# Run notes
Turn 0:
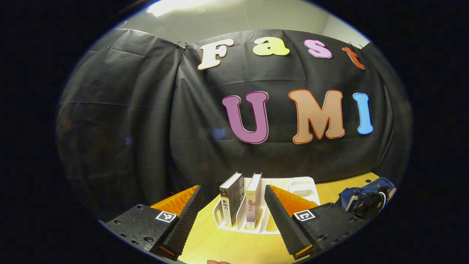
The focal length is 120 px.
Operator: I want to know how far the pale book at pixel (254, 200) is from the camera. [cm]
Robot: 30.2 centimetres.
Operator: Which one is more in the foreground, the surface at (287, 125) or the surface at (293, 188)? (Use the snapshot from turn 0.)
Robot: The surface at (293, 188).
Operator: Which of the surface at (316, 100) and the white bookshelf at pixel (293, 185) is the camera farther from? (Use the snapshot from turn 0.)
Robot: The surface at (316, 100).
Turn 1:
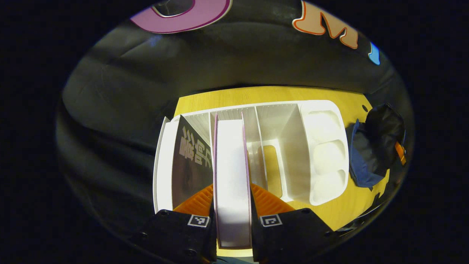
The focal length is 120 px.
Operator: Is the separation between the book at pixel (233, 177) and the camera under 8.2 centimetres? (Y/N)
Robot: N.
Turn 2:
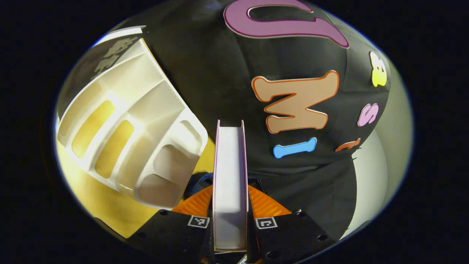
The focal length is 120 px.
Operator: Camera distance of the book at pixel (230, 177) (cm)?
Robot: 11.0 centimetres.
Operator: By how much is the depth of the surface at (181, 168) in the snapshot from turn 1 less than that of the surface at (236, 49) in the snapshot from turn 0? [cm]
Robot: 52.8 centimetres.
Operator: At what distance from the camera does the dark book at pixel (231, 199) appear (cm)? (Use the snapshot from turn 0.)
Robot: 34.7 centimetres.
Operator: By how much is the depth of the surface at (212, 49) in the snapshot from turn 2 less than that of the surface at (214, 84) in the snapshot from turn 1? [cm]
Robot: 14.1 centimetres.
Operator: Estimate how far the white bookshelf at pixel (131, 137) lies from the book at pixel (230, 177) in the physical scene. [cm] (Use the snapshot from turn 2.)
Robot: 32.4 centimetres.
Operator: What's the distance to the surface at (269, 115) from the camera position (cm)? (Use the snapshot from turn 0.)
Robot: 61.2 centimetres.
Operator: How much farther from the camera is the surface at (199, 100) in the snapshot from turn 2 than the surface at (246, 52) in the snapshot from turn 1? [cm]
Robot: 18.7 centimetres.
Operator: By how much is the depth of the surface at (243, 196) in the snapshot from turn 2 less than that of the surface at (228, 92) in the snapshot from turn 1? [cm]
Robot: 37.3 centimetres.
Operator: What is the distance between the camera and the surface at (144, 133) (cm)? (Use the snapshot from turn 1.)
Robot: 46.7 centimetres.
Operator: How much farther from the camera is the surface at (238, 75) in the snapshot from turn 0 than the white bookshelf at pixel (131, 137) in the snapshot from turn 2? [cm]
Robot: 41.1 centimetres.
